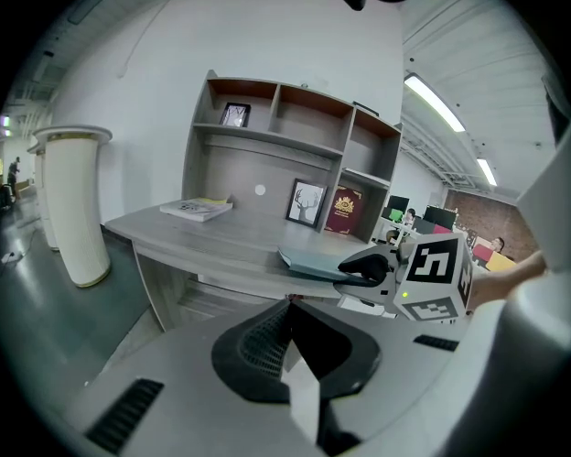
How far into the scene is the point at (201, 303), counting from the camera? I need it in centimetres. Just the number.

57.1

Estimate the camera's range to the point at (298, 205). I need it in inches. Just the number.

25.2

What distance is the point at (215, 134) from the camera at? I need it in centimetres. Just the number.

51.9

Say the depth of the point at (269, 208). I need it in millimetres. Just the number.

665

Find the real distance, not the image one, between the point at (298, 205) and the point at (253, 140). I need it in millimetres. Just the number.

362

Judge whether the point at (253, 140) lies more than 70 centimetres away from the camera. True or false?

False

